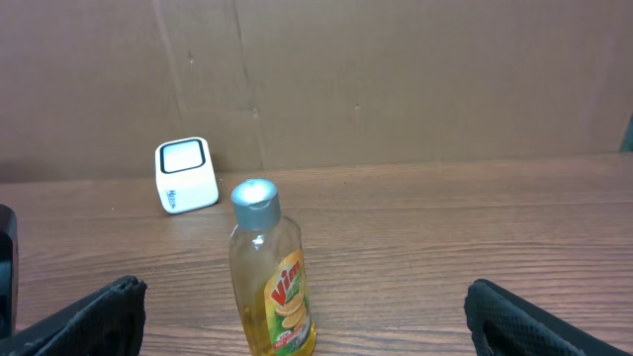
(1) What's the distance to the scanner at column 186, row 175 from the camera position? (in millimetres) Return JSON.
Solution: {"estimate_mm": 514}
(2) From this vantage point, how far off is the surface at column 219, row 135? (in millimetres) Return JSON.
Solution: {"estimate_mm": 642}
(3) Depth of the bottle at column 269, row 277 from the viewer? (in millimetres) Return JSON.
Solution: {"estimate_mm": 220}
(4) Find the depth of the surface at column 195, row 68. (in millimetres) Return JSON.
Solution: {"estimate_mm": 587}
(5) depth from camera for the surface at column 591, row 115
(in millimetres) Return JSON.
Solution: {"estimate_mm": 554}
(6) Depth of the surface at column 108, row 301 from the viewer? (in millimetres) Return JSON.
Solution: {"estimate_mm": 78}
